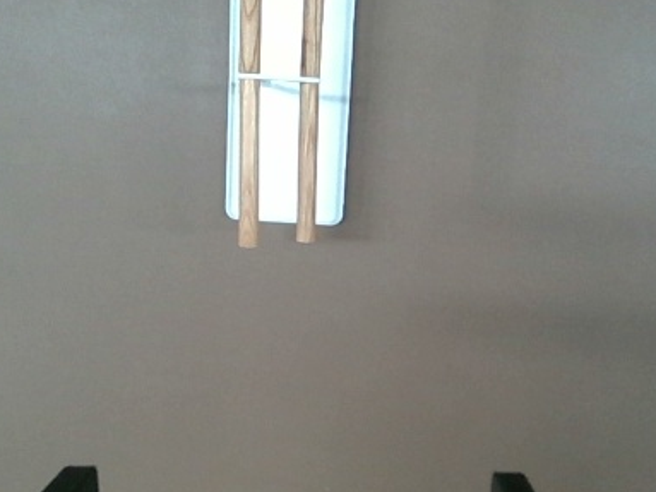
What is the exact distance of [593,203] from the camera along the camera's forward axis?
1.920 ft

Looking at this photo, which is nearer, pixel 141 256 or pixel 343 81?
pixel 343 81

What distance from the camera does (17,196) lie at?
2.015 feet

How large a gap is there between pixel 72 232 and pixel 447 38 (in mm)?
380

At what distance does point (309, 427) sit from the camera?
25.14 inches

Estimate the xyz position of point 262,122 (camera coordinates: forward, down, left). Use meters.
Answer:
(0.564, -0.104, 0.055)

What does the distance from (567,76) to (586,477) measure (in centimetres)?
37.7

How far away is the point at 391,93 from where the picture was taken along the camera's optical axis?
22.81 inches

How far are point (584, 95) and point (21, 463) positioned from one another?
0.641 metres

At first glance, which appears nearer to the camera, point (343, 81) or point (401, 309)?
point (343, 81)

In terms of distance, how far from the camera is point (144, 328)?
0.630m

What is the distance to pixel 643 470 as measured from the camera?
2.053 ft

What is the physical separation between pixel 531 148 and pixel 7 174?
0.473 m

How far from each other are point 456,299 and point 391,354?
80mm

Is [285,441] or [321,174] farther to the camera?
[285,441]

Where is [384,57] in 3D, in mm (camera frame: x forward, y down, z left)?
(574, -162, -49)

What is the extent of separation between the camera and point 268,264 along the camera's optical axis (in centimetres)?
61.3

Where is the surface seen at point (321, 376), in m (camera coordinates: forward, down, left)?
(0.629, 0.124, 0.006)

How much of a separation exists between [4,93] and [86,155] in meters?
0.090

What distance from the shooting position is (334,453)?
642 mm

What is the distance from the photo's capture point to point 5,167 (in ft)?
2.001
